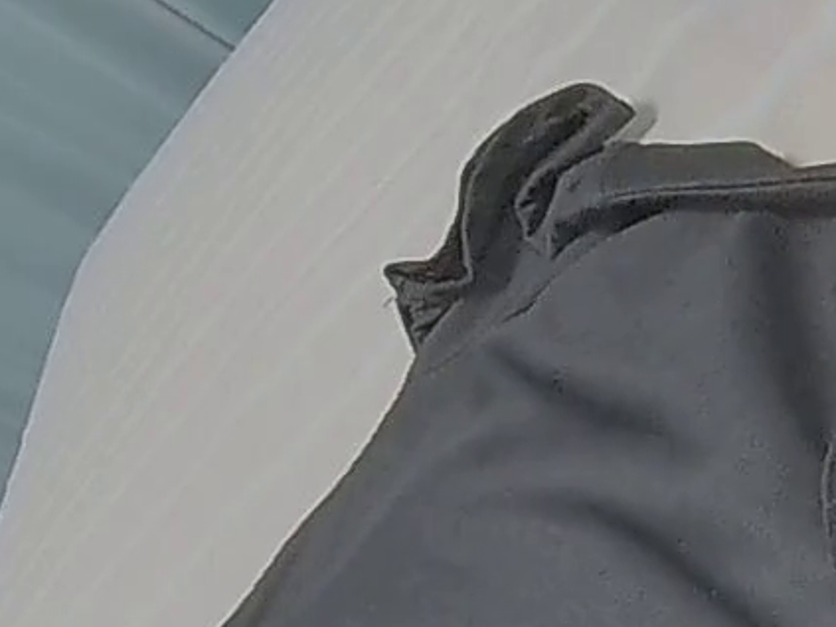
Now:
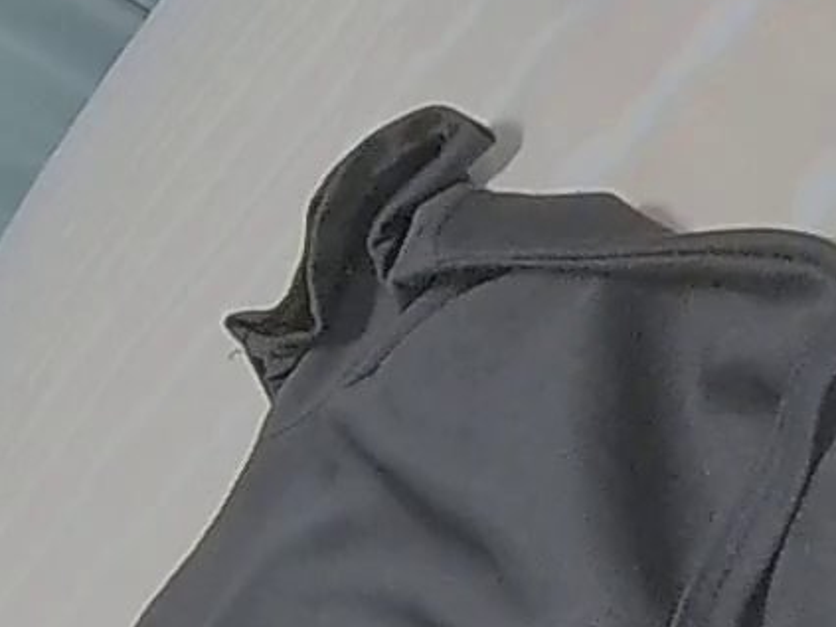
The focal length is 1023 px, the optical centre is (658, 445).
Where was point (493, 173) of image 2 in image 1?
[636, 138]
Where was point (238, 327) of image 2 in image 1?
[395, 276]
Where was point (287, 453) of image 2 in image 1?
[439, 386]
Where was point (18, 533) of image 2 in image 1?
[129, 502]
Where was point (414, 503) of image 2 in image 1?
[571, 407]
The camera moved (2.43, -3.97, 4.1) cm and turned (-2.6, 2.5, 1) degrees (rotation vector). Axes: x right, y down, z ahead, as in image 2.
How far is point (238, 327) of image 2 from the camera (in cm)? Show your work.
Same point in image 1: (395, 276)
Lens distortion: too large to triangulate
Depth by eye ~ 33.2 cm
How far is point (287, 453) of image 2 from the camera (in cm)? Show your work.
Same point in image 1: (439, 386)
Lens distortion: too large to triangulate
Depth by eye ~ 32.1 cm
